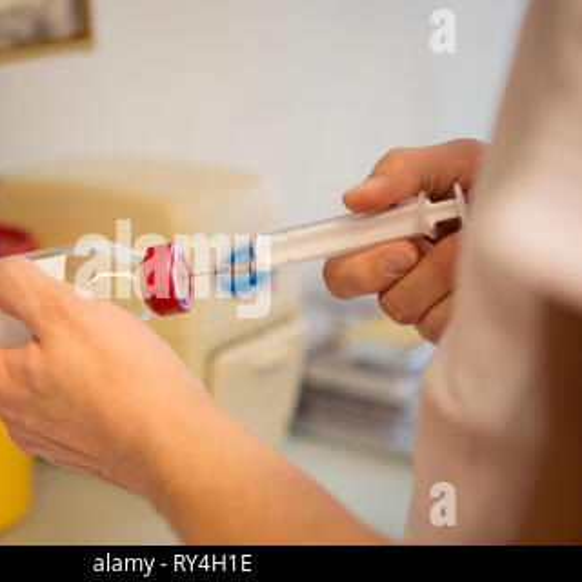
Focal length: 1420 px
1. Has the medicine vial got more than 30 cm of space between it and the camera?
yes
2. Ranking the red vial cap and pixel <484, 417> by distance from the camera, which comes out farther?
the red vial cap
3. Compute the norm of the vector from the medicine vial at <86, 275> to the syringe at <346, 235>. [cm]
approx. 13.0 cm
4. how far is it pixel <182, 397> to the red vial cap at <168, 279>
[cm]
approx. 8.8 cm
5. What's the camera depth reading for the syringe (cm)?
approx. 69.8 cm
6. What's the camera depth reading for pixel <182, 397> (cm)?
approx. 59.0 cm
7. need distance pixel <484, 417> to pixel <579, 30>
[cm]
approx. 14.1 cm
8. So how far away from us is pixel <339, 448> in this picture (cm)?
approx. 115.2 cm
